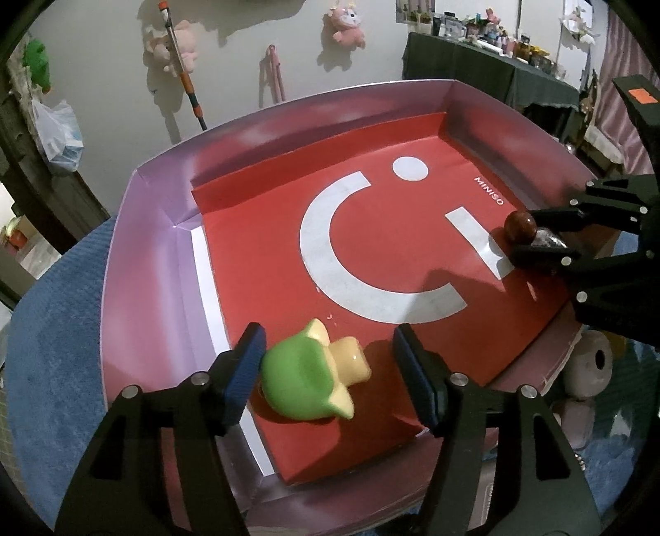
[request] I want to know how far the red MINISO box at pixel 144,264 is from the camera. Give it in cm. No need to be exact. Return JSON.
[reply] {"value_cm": 13}
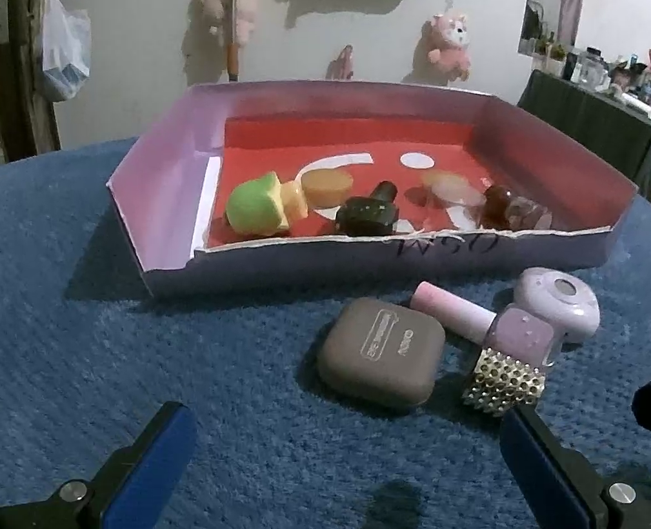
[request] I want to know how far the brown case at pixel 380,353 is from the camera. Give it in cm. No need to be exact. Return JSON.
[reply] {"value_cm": 16}
